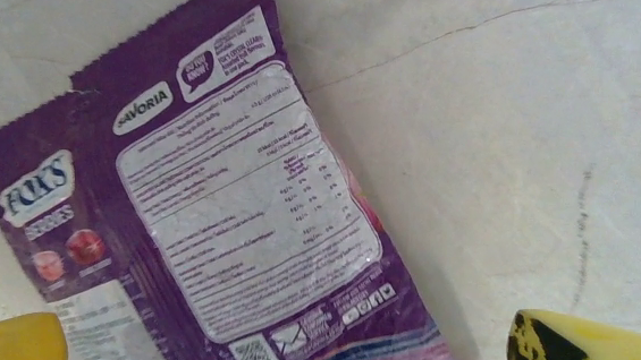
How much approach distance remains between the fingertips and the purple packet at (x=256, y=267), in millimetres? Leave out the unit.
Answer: 30
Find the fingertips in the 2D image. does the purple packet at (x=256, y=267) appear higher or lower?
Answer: higher
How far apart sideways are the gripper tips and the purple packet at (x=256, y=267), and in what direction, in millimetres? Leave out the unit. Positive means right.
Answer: -7
